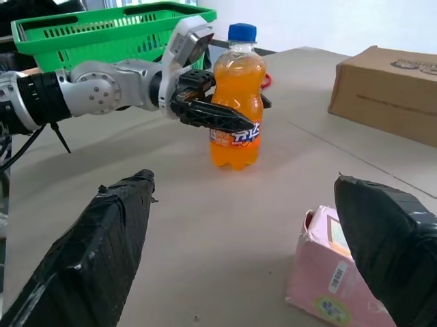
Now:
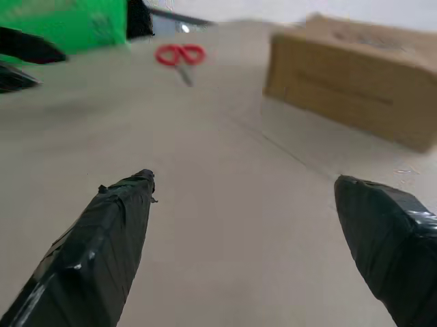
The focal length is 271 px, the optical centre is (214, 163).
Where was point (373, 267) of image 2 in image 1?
on the gripper
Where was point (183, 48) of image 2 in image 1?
hidden
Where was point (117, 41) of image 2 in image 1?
hidden
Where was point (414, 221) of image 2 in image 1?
on the gripper
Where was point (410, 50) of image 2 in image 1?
out of view
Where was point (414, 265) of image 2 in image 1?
on the gripper
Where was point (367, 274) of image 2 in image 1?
on the gripper
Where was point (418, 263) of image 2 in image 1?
on the gripper
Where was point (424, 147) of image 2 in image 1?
out of view
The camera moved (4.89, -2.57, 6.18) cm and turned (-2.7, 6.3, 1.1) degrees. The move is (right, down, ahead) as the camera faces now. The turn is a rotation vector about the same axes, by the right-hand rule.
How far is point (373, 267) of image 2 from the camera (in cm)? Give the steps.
Same point in image 1: it moves with the camera, so can't triangulate
Estimated depth ~ 7.5 cm
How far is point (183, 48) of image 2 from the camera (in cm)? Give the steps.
Same point in image 1: hidden, so can't triangulate
Estimated depth ~ 54.5 cm
